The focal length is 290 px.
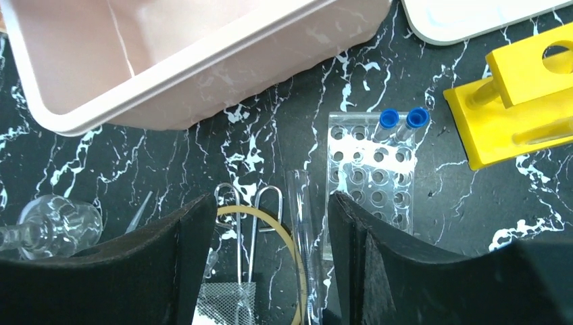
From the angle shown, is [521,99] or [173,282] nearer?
[173,282]

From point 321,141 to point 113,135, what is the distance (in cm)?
25.4

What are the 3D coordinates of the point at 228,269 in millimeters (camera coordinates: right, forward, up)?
(-63, 315, -111)

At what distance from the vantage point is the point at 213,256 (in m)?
0.317

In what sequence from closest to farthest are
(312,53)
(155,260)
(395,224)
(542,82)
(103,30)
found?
1. (155,260)
2. (542,82)
3. (312,53)
4. (395,224)
5. (103,30)

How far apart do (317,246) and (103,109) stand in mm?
218

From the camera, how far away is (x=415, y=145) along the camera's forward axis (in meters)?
0.281

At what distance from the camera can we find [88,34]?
0.274 metres

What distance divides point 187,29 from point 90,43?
0.344 feet

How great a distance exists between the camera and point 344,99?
29.8 centimetres

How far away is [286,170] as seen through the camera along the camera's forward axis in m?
0.306

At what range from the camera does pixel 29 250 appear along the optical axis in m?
0.302

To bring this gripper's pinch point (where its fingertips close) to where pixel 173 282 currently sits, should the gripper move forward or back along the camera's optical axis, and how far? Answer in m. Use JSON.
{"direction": "back", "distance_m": 0.056}

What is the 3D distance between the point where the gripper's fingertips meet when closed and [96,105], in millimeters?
134

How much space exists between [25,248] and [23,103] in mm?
212

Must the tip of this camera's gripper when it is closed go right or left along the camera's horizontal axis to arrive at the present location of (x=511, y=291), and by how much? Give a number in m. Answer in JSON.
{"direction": "right", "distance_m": 0.037}

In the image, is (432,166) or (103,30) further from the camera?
(103,30)

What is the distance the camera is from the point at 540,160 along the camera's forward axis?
0.842ft

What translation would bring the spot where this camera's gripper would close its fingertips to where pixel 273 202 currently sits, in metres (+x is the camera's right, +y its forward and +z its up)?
(-0.006, 0.159, -0.022)

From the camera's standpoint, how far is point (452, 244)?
10.56 inches

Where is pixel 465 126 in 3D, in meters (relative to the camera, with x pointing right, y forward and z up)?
(0.160, 0.261, 0.035)

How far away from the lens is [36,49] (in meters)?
0.210

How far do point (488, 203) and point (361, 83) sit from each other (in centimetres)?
16.2

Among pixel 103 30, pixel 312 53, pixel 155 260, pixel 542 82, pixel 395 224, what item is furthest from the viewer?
pixel 103 30

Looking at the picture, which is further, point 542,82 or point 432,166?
point 432,166

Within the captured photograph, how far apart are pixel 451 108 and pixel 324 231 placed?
0.169 m

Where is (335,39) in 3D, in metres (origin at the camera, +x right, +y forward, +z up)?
(0.042, 0.250, 0.108)
